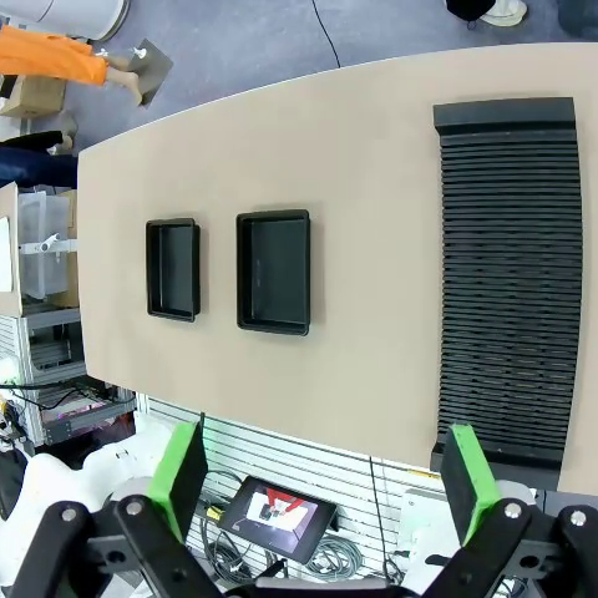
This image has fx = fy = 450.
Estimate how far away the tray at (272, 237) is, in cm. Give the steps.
Actual size: about 18.8 cm
Edge pixels: (273, 212), (273, 332)
Size in the image = 332 - 212 = 120 px
Distance = focal length * actual size / size in the image = 450 * 18.8 / 120 = 70.5 cm
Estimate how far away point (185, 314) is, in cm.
82.6
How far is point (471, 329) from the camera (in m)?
0.548
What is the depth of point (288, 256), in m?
0.704
